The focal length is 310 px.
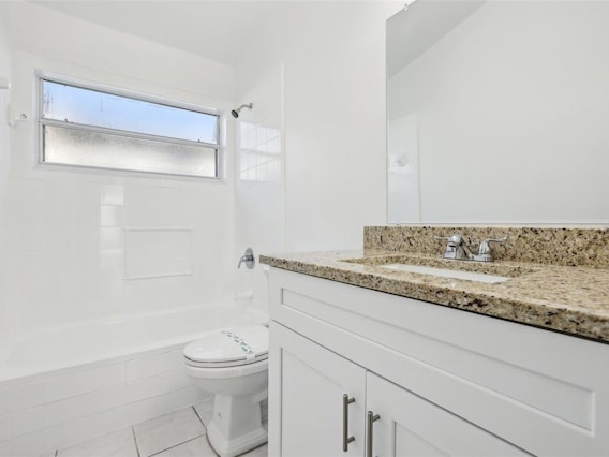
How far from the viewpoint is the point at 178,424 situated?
1.67 metres

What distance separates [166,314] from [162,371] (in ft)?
2.22

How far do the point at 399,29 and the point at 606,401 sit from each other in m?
1.36

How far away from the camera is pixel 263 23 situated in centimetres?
217

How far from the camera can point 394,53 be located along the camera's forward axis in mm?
1282

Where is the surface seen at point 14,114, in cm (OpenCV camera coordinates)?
(-178, -70, 185)

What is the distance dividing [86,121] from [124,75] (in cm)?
44

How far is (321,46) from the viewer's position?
1.65 metres

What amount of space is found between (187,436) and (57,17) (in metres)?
2.70

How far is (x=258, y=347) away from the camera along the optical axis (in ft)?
4.89

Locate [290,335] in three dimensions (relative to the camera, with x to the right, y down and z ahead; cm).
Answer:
(-5, 33, 95)

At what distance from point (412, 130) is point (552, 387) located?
3.36ft

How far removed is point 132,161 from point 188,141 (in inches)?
18.6

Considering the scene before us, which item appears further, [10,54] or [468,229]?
[10,54]

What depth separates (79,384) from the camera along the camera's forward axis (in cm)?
151

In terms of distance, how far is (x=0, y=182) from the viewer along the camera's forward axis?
1.69 meters

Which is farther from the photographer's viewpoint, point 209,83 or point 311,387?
point 209,83

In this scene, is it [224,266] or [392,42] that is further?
[224,266]

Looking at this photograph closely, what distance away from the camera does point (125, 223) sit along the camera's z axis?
224cm

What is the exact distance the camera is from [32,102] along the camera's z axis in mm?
1955

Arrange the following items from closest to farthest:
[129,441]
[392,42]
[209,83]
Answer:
[392,42] → [129,441] → [209,83]

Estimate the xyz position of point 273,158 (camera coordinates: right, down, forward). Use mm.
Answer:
(-207, -472, 2054)

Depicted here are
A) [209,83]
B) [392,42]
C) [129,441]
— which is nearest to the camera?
[392,42]
